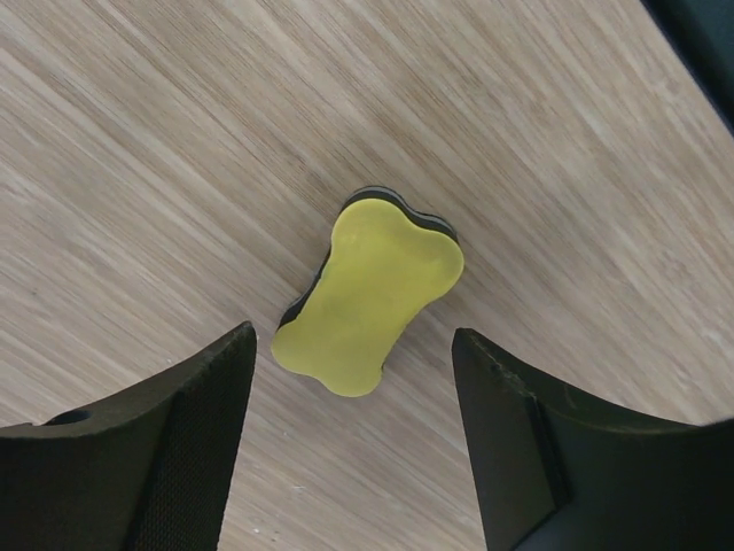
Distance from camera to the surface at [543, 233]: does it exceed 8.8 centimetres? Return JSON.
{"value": true}
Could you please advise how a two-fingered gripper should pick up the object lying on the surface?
Grip its narrow middle from both sides.
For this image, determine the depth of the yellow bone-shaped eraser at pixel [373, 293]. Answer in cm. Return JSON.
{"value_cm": 13.4}
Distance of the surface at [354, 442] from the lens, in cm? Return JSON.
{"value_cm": 19.9}
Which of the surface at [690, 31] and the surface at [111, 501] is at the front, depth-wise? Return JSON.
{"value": "surface at [111, 501]"}
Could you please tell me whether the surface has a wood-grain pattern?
Yes, the surface has a wood-grain pattern.
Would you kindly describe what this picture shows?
A small yellow, bone-shaped object with a dark underside lies on a wood-grain surface, with two dark gripper fingers at the bottom and part of a dark object in the top right corner.
